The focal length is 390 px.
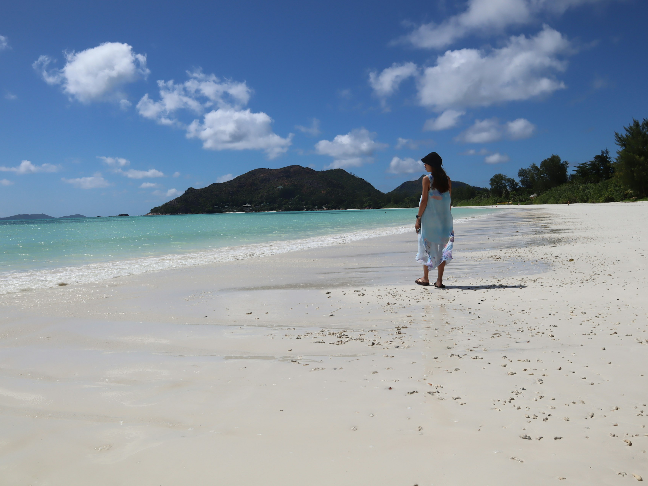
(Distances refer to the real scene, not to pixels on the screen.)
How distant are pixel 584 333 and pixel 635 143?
6100 centimetres

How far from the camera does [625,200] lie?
52.7m

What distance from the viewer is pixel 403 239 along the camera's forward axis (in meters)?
16.4

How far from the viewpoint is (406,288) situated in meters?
6.26

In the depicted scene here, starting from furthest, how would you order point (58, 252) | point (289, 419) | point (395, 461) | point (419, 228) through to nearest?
point (58, 252) > point (419, 228) > point (289, 419) > point (395, 461)

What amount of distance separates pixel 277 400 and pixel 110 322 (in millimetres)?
3200

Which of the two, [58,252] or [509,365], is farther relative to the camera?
[58,252]

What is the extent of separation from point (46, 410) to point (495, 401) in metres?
2.88

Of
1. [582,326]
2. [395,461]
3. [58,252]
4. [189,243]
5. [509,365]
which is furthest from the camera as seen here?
[189,243]

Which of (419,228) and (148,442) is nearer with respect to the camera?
(148,442)

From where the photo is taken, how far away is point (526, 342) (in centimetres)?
354

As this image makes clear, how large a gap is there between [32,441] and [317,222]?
39972 mm

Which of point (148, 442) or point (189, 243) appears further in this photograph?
point (189, 243)

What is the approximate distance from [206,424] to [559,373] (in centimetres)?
241

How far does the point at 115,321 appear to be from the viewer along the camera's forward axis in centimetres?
482

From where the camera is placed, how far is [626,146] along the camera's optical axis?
171 feet

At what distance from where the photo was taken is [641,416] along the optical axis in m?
2.23

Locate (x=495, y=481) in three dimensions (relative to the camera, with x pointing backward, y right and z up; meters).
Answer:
(-1.76, 0.75, -1.05)

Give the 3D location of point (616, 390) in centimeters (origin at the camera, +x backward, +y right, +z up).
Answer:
(-256, 185, -93)

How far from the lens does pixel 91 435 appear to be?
86.8 inches

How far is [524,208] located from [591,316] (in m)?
66.8

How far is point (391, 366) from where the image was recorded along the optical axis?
3.08m

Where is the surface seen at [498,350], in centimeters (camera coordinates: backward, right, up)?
(-334, 145, -90)
